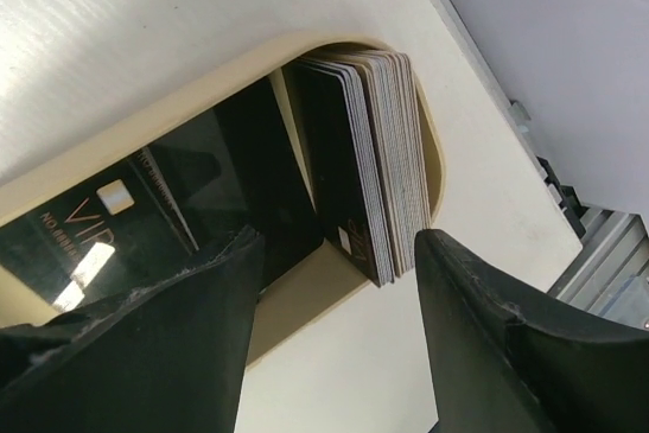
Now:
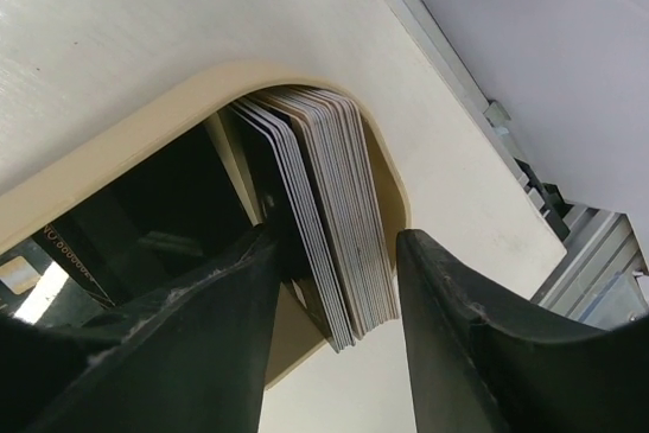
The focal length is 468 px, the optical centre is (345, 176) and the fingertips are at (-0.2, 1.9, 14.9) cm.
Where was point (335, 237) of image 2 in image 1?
[386, 174]
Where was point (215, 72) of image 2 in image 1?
[286, 37]
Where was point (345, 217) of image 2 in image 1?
[395, 157]
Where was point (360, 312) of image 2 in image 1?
[401, 249]
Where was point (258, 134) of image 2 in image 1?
[326, 78]
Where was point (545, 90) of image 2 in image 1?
[563, 89]
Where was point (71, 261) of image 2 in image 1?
[159, 189]
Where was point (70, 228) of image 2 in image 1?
[163, 158]
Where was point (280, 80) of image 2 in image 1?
[344, 37]
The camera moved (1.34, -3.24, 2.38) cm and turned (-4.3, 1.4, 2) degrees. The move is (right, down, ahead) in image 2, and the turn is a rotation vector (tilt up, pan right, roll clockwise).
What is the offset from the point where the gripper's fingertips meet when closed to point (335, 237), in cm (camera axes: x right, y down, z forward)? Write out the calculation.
In image 1: (386, 174)
Lens distortion: small
Without the rotation = (386, 174) rotated by (4.3, -1.4, -2) degrees = (374, 138)
Disparity in y = 138 - 237 = -99 px
Pixels from centre = 138 - 176 = -38 px
Depth = (focal length × move down - pixels from centre × move ahead) / disparity = (468 × (-3.24) - (-38) × 2.38) / (-99) = (-1516.32 - (-90.44)) / (-99) = -1425.88 / (-99) = 14.4 cm
Right of the camera = (x - centre x) × depth / focal length = (335 - 345) × 14.4 / 468 = -0.3 cm
Down from the camera = (y - centre y) × depth / focal length = (237 - 176) × 14.4 / 468 = 1.9 cm
From the fingertips = (right, down, depth) - fingertips = (-0.3, 1.9, 14.4) - (-0.2, 1.9, 14.9) = (-0.1, 0.0, -0.5) cm
Between the fingers? yes
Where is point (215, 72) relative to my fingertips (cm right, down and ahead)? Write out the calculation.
In image 1: (286, 37)
Lens distortion: small
Without the rotation = (286, 37) rotated by (4.3, -1.4, -2) degrees = (267, 0)
Disparity in y = 0 - 72 = -72 px
Pixels from centre = 0 - 176 = -176 px
Depth = (focal length × move down - pixels from centre × move ahead) / disparity = (468 × (-3.24) - (-176) × 2.38) / (-72) = (-1516.32 - (-418.88)) / (-72) = -1097.44 / (-72) = 15.2 cm
Right of the camera = (x - centre x) × depth / focal length = (215 - 345) × 15.2 / 468 = -4.2 cm
Down from the camera = (y - centre y) × depth / focal length = (72 - 176) × 15.2 / 468 = -3.4 cm
From the fingertips = (right, down, depth) - fingertips = (-4.2, -3.4, 15.2) - (-0.2, 1.9, 14.9) = (-4.0, -5.3, 0.3) cm
Between the fingers? no
